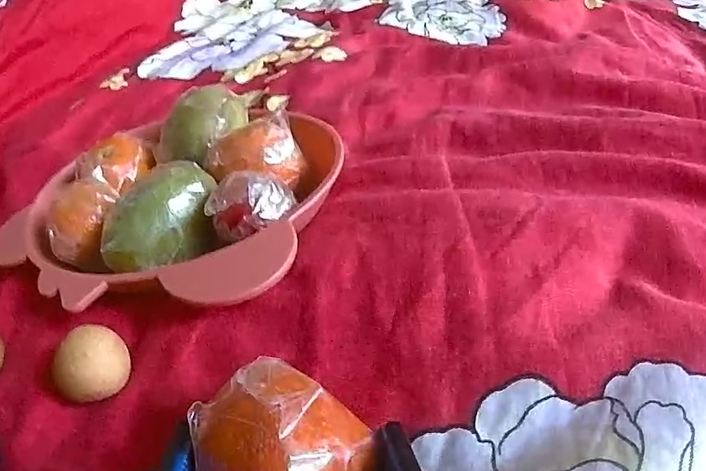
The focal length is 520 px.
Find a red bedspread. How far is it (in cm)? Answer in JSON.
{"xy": [664, 306], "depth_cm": 12.3}
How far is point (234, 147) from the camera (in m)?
0.200
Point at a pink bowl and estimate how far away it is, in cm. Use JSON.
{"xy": [241, 272], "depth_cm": 16.0}
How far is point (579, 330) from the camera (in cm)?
12.7
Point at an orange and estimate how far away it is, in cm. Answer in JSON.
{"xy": [282, 453], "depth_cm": 9.5}
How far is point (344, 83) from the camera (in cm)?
27.4
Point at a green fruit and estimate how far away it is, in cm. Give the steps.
Location: (157, 226)
Opposite edges: (104, 228), (204, 205)
Apparent span = √((204 − 104)² + (228 − 205)²) = 103 px
Actual span ≈ 3.8 cm
Depth = focal length × actual span / apparent span = 520 × 3.8 / 103 = 19.2 cm
